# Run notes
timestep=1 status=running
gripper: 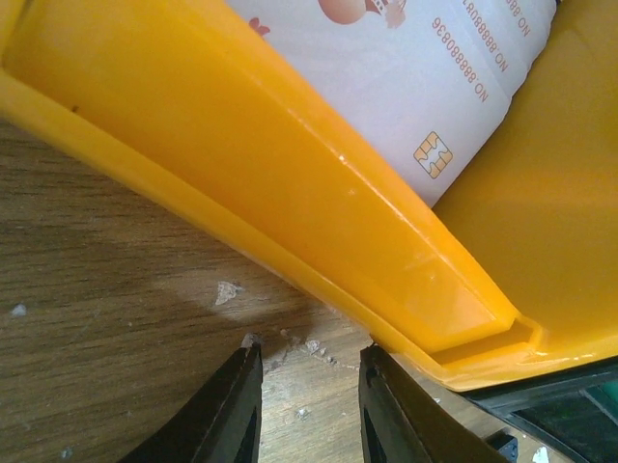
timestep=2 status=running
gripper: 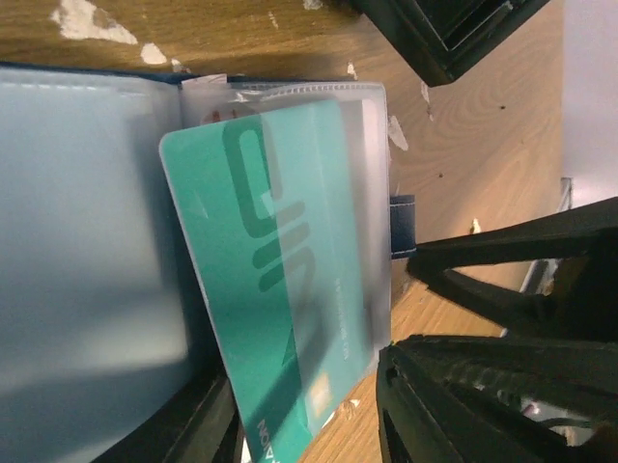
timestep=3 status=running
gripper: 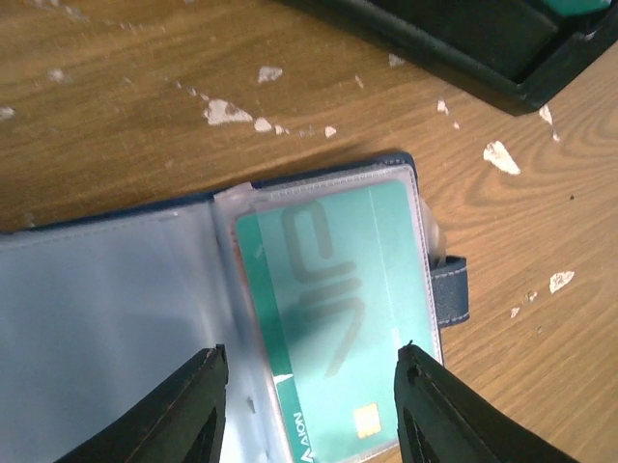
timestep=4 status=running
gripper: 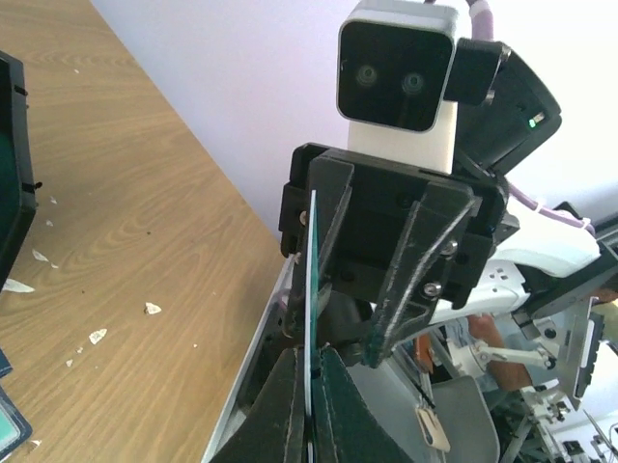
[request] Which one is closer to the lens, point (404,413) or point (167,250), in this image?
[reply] point (167,250)
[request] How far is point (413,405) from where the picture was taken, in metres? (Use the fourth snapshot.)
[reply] 0.84
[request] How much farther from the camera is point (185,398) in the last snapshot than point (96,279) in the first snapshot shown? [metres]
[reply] 0.28
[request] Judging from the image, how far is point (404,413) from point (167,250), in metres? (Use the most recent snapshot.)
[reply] 0.60
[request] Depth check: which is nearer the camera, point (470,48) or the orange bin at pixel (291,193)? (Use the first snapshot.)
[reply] orange bin at pixel (291,193)
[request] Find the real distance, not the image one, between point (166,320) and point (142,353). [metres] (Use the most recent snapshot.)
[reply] 0.05
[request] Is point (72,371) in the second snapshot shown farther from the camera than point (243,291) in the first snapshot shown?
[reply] No
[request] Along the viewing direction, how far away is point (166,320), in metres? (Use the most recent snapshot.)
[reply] 0.38
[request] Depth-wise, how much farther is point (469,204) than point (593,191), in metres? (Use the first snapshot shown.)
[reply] 0.02
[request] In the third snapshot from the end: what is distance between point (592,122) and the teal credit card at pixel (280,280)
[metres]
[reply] 0.56
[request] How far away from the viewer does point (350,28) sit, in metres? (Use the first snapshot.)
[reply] 0.08
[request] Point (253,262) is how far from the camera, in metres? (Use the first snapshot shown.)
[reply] 0.09
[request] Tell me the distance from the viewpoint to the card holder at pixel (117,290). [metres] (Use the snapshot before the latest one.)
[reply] 0.09
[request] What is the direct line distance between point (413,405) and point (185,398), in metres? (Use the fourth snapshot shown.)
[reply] 0.64
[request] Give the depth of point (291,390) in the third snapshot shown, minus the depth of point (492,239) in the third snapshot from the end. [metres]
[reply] -0.02
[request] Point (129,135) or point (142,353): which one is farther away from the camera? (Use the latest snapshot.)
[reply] point (129,135)
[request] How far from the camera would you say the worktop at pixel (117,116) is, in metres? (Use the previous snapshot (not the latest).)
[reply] 0.10
